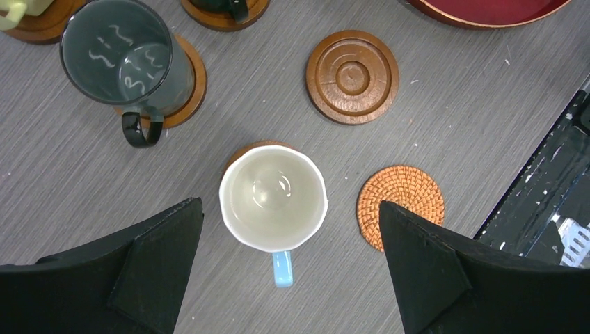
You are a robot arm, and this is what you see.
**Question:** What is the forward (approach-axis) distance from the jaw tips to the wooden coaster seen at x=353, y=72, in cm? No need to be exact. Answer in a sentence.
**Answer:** Counting only the direction the gripper points, the wooden coaster seen at x=353, y=72 is ahead of the jaw tips by 23 centimetres.

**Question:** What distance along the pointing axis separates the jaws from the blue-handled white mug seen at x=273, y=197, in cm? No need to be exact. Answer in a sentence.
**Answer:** The axial distance from the jaws to the blue-handled white mug seen at x=273, y=197 is 10 centimetres.

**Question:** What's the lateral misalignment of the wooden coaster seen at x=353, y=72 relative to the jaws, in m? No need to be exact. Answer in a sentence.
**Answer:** To line the gripper up with the wooden coaster seen at x=353, y=72, it needs to move 0.07 metres right.

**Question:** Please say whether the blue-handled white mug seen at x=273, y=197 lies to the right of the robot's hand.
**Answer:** Nope

